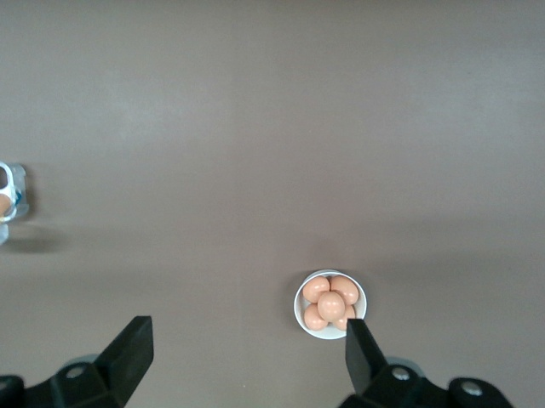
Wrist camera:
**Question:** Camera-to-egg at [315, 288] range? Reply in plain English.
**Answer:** About 533 mm.

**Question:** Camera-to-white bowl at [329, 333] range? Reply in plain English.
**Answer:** About 546 mm.

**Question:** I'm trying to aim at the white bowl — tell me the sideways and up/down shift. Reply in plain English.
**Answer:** Just 106 mm to the right and 197 mm down.

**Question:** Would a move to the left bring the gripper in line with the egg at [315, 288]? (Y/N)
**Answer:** N.

